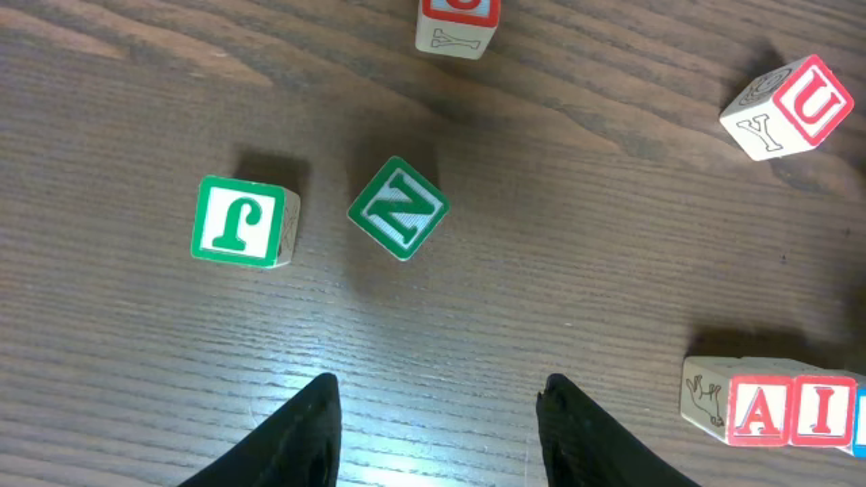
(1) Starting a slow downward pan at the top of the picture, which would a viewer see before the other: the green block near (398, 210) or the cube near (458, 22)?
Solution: the cube
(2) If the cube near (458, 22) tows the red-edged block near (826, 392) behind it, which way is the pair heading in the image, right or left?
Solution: left
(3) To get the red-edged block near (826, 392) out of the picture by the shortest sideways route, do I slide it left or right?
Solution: right
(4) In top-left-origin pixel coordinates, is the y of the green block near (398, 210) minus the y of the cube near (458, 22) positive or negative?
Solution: positive
